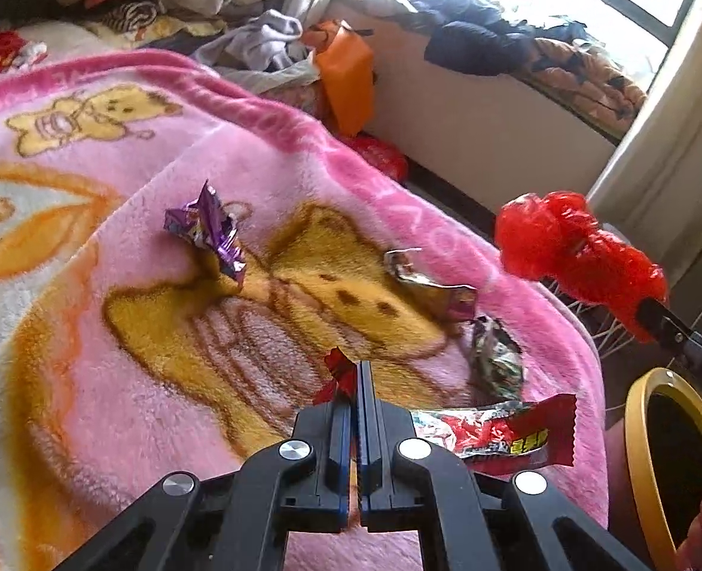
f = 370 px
Depth estimate for point (183, 406), please. (Unit: millimeters) No need to be exact.
Answer:
146 mm
Find the distance between point (103, 140) and the camera. (Unit: millimeters) No need to be exact.
Answer:
283 mm
Need depth of point (292, 46) from the camera. (Unit: millimeters) No need to be exact.
Answer:
1192 mm
Quick one: point (531, 452) nearer the lens than point (529, 237)? Yes or no?
Answer:
yes
I'd like the distance from the camera to point (223, 45). (Unit: millimeters) No need to be exact.
Answer:
1089 mm
point (556, 263) further than 80 mm from cam
Yes or no?
Answer:
yes
